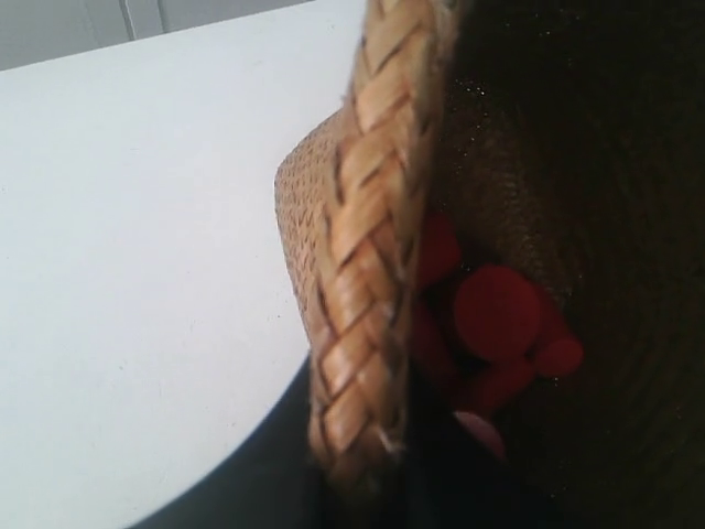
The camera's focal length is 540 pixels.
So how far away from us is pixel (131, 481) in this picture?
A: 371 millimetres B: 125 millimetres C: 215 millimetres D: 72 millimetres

A

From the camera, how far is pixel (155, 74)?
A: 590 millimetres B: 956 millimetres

A

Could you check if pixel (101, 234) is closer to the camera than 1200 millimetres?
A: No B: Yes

B

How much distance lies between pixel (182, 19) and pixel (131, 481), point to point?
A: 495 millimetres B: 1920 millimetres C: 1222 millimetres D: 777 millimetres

A

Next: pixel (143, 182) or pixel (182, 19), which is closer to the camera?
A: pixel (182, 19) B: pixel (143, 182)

B

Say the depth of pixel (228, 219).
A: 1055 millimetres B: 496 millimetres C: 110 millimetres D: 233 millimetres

B

